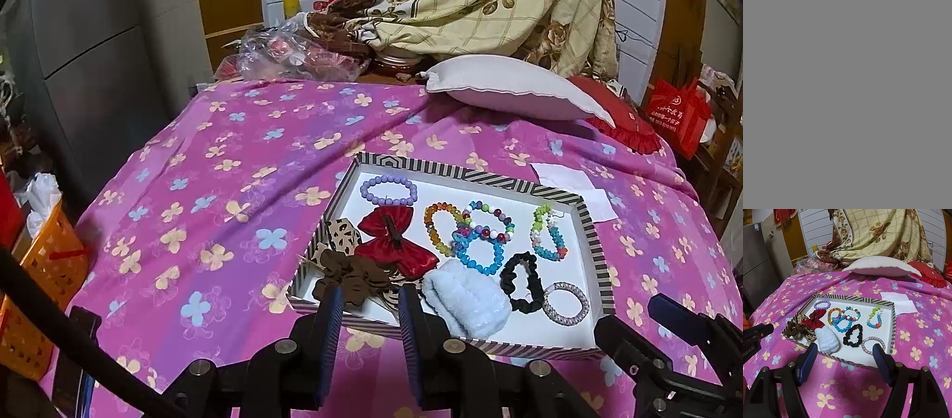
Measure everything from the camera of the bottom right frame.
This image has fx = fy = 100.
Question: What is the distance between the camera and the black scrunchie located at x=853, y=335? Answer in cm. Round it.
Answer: Somewhere near 28 centimeters.

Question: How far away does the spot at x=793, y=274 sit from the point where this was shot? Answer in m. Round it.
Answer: It's 0.91 meters away.

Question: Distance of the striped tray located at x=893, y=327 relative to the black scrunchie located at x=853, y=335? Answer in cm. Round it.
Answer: 12 centimeters or so.

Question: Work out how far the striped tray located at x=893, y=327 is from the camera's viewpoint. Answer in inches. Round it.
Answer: Roughly 10 inches from the viewpoint.

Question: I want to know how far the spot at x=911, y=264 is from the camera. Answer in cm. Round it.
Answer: Its depth is about 59 centimeters.

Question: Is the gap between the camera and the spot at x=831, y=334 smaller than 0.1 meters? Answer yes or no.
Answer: no

